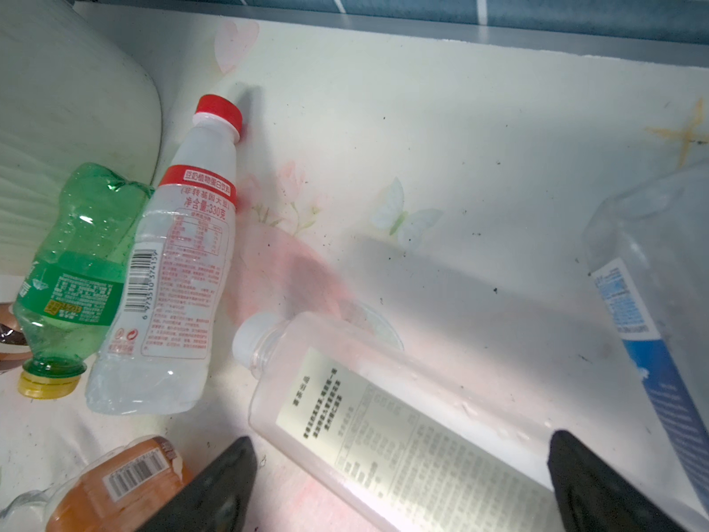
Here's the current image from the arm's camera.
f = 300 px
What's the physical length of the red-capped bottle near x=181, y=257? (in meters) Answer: 0.201 m
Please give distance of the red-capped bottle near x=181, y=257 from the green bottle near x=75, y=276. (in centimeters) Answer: 8.7 cm
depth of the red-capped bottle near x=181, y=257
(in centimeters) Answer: 18.1 cm
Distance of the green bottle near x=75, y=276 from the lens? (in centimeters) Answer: 20.0 cm
